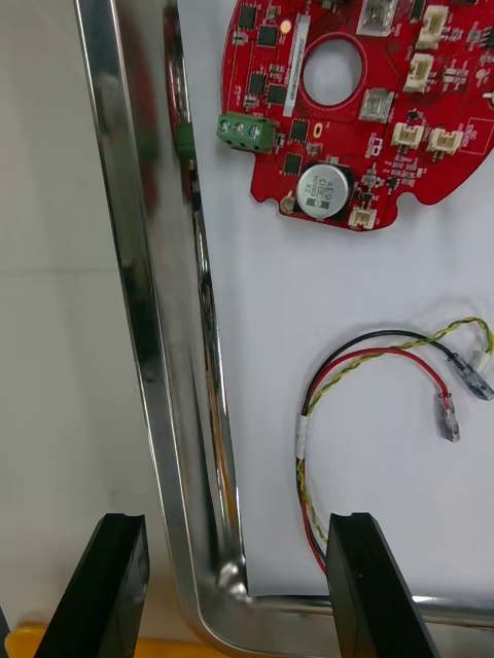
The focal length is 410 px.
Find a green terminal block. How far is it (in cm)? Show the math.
Pixel: (237, 131)
Edges: (218, 126), (272, 138)
Apparent span = sqrt((272 - 218)**2 + (138 - 126)**2) = 55 px
Physical span ~ 1.8 cm
Depth = focal length * physical span / apparent span = 410 * 1.8 / 55 = 13.4 cm
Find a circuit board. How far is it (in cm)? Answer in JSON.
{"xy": [422, 104], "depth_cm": 12.0}
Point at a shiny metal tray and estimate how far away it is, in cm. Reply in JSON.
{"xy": [136, 69], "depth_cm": 11.9}
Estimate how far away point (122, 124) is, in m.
0.12
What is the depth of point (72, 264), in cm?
17.3
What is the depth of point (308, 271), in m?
0.16
